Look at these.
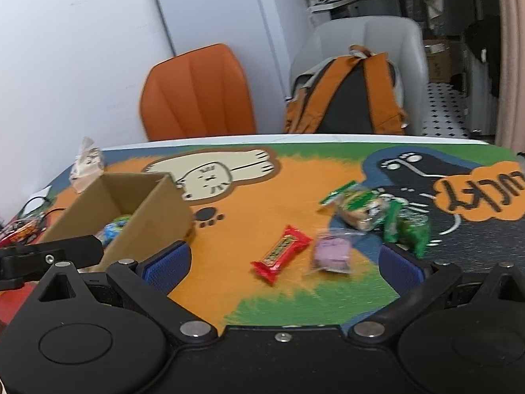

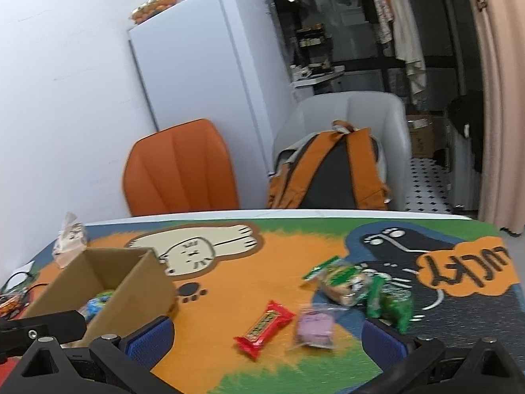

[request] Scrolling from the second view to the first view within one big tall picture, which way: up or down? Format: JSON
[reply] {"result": "down"}
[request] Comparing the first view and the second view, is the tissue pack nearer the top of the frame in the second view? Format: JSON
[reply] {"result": "no"}
